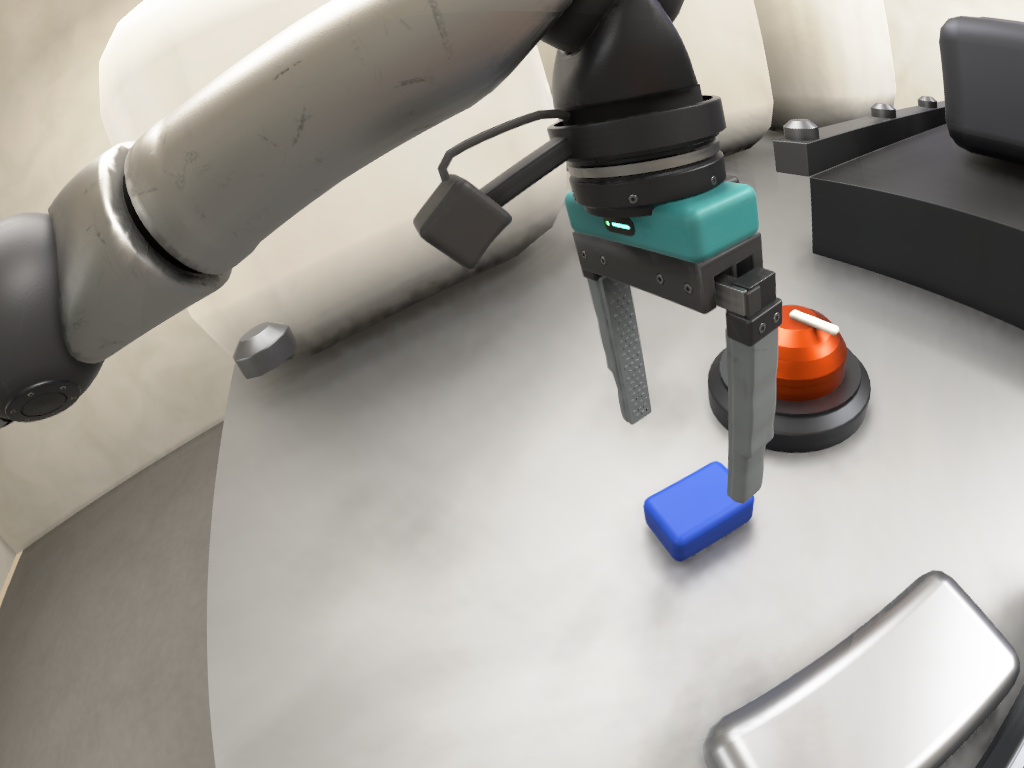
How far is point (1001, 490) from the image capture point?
22.3cm

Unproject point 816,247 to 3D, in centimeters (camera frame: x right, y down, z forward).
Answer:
(45.5, -20.4, 58.8)

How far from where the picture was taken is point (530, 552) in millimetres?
346

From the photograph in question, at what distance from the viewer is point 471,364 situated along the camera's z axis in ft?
1.992

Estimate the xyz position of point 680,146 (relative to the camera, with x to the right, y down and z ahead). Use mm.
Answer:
(57, -80, 139)

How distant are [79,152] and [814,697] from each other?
3.283 metres

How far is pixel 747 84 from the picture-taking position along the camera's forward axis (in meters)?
0.989

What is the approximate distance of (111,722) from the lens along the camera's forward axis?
97.7cm

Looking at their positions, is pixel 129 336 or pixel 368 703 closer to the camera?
pixel 129 336

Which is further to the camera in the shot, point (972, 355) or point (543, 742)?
point (972, 355)

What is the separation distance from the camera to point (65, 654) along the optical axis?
1.261 meters

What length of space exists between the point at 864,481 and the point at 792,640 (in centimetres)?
14.6

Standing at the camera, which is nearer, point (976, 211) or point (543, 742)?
point (543, 742)

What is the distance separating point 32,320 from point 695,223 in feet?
0.776

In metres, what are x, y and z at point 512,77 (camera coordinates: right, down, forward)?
(0.001, -0.468, 0.621)

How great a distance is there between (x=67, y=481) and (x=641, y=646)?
12.306 feet

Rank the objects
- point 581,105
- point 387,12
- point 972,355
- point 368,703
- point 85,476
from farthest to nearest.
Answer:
point 85,476 > point 972,355 > point 368,703 > point 581,105 > point 387,12

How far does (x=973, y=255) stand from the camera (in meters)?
0.359

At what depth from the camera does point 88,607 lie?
4.939ft

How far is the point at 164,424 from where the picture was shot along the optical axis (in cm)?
247.9

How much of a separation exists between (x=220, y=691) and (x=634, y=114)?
475 millimetres

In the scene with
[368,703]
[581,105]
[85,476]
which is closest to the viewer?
[581,105]

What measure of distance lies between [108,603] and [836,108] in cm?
357.8
